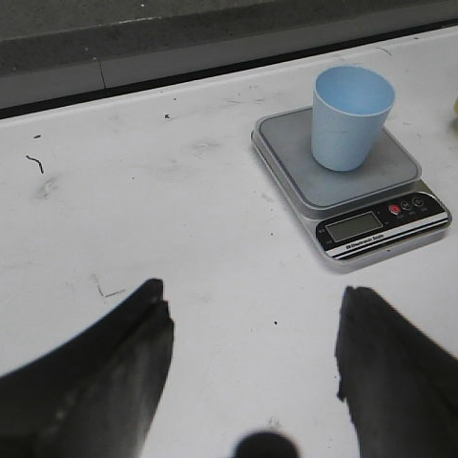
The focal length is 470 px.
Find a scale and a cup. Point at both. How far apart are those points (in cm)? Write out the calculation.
Scale: at (364, 215), depth: about 46.3 cm
Cup: at (352, 95), depth: about 46.5 cm
Gap in the image plane: about 11.9 cm
Depth gap = 46.5 - 46.3 = 0.2 cm
Total distance = sqrt(gap in the image plane^2 + depth gap^2) = sqrt(11.9^2 + 0.2^2) = 11.9 cm
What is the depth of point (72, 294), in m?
0.410
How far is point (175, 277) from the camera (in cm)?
42.8
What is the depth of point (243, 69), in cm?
66.5
